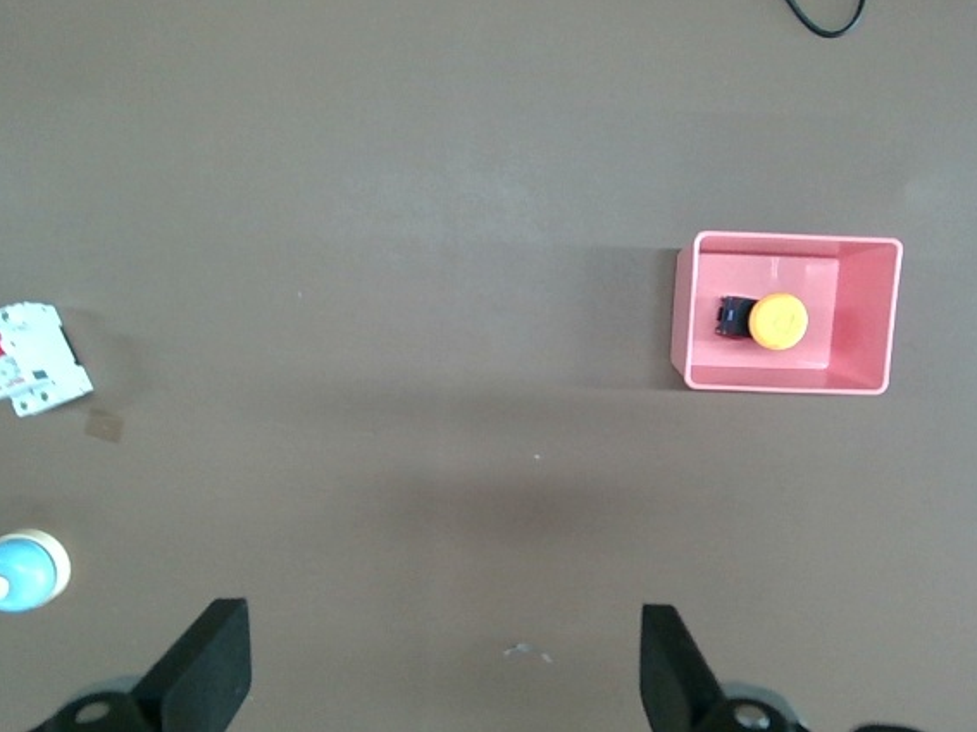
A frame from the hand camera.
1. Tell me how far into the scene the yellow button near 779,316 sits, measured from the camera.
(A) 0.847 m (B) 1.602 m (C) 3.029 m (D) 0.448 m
D
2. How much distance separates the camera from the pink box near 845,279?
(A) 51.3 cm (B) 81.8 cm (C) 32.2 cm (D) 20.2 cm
A
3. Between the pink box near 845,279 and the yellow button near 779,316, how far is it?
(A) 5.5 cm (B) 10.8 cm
B
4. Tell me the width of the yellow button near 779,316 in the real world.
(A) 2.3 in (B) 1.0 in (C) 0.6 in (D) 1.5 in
D
